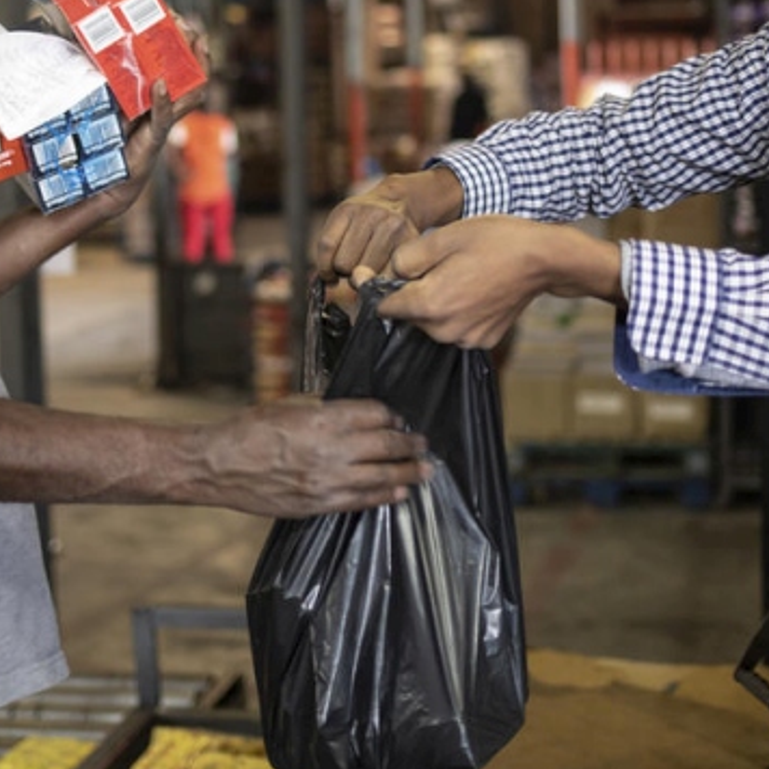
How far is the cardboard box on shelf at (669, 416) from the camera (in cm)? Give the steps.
Opposite edges: (638, 419), (708, 419)
Physical size ≈ 29.9 cm
Size in the image = 708 - 638 = 70 px
Focal length ≈ 1720 px
Depth = focal length × physical size / size in the image = 1720 × 29.9 / 70 = 734.7 cm
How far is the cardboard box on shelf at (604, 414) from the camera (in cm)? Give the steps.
Opposite edges: (571, 410), (637, 410)
Physical size ≈ 28.0 cm
Size in the image = 637 - 571 = 66 px
Depth = focal length × physical size / size in the image = 1720 × 28.0 / 66 = 729.7 cm
